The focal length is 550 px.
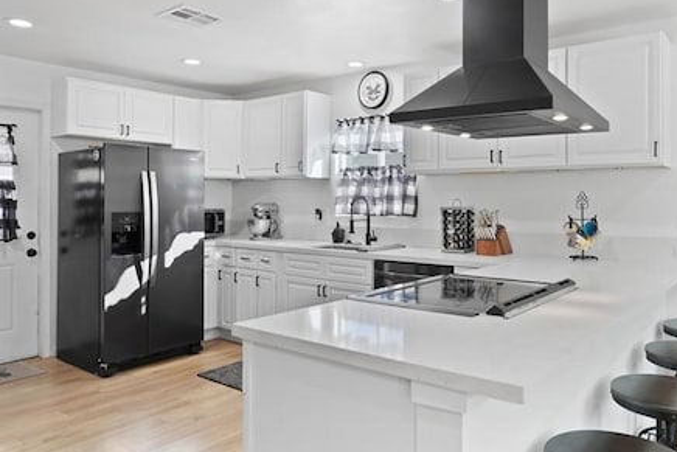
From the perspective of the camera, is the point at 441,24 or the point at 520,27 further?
the point at 441,24

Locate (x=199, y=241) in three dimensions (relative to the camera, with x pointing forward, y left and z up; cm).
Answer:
(479, 117, -13)

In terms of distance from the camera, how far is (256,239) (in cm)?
523

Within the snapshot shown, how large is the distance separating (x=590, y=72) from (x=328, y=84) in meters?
2.49

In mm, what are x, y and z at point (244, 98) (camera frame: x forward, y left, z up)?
(5867, 988, 1357)

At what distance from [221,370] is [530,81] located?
10.6ft

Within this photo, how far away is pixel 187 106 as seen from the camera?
201 inches

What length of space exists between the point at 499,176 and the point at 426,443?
2.95 m

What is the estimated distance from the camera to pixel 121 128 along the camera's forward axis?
471 cm

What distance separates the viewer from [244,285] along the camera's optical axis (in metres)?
4.96

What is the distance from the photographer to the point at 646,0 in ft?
9.70

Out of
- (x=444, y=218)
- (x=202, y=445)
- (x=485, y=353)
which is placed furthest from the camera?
(x=444, y=218)

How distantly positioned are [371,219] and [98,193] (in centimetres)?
215

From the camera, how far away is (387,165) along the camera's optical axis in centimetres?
463

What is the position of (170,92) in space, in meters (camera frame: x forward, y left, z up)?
(5.42, 1.63, 1.31)

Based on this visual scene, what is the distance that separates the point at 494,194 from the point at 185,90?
10.8 feet

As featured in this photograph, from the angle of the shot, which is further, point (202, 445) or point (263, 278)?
point (263, 278)

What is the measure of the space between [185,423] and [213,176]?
8.32ft

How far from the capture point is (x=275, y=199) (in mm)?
5528

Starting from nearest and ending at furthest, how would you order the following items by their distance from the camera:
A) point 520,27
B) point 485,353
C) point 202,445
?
1. point 485,353
2. point 520,27
3. point 202,445

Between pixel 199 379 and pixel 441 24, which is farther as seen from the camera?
pixel 199 379

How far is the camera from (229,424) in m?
3.32

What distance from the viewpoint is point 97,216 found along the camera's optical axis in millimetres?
4229
